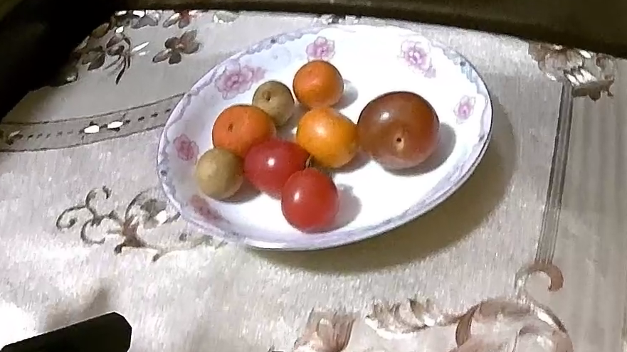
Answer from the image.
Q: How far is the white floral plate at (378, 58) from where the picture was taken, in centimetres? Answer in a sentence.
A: Looking through the camera, the white floral plate at (378, 58) is about 32.1 centimetres away.
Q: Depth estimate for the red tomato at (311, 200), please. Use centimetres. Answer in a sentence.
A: The red tomato at (311, 200) is at a depth of 23.8 centimetres.
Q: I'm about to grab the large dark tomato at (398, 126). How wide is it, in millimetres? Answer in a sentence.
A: Side to side, the width of the large dark tomato at (398, 126) is about 40 millimetres.
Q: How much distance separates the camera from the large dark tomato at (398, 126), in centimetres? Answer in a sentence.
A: In camera coordinates, the large dark tomato at (398, 126) has a depth of 24.9 centimetres.
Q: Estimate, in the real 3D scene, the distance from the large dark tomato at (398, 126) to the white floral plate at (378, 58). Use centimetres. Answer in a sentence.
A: The 3D distance between the large dark tomato at (398, 126) and the white floral plate at (378, 58) comes to 9.4 centimetres.
